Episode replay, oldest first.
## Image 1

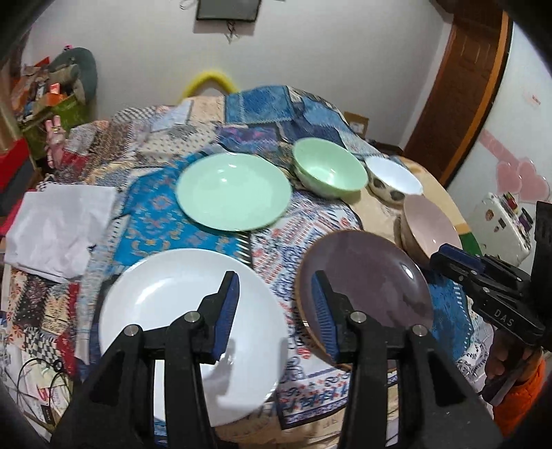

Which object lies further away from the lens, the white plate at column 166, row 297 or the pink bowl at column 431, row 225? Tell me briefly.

The pink bowl is further away.

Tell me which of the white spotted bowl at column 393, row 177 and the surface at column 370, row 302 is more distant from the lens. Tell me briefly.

My answer is the white spotted bowl at column 393, row 177.

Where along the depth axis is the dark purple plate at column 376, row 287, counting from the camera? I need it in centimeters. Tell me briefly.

Estimated at 25.1 cm.

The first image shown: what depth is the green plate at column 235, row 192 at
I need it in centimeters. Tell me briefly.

Looks like 34.4 cm.

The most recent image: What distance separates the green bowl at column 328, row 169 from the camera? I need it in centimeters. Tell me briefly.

The camera is 42.0 cm from the green bowl at column 328, row 169.

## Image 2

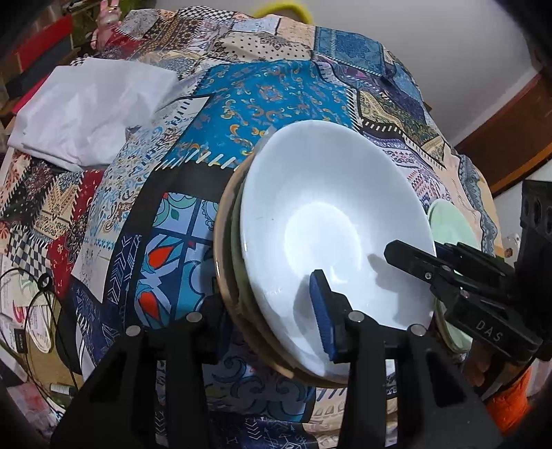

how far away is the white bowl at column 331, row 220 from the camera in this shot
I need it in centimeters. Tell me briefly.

Roughly 14.9 cm.

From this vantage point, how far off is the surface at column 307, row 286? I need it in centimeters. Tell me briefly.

Close to 12.5 cm.

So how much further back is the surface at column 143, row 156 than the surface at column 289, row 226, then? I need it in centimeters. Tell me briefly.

Something like 6.3 cm.

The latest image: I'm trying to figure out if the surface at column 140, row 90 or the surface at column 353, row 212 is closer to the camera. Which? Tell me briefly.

Closer: the surface at column 353, row 212

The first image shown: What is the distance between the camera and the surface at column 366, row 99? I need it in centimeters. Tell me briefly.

Around 163.6 cm.

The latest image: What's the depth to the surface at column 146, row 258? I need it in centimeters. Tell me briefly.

12.1 cm or so.

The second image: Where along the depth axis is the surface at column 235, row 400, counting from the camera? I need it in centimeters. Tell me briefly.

Somewhere near 10.1 cm.

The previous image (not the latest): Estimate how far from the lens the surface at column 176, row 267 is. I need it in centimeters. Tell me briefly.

Maybe 22.5 cm.

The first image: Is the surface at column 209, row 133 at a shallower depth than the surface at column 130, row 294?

no

